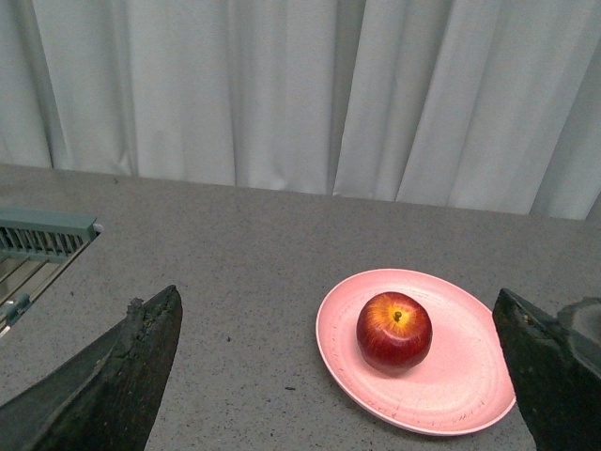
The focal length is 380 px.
(1) Need depth of the grey-green slatted grille from the camera. Roughly is fine.
Solution: 64cm
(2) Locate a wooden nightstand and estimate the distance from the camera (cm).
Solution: I can't see the wooden nightstand here.
